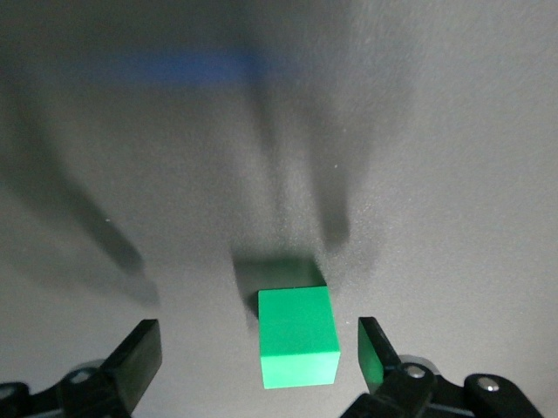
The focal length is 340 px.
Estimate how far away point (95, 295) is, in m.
0.16
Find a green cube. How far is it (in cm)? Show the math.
Location: (299, 343)
Opposite edges: (295, 288), (302, 386)
Size in pixels = sqrt((302 - 295)^2 + (386 - 288)^2) = 98 px
Physical size ≈ 4.7 cm
Distance = focal length * physical size / size in pixels = 340 * 4.7 / 98 = 16.3 cm
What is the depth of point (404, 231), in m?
0.15
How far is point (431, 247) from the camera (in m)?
0.15
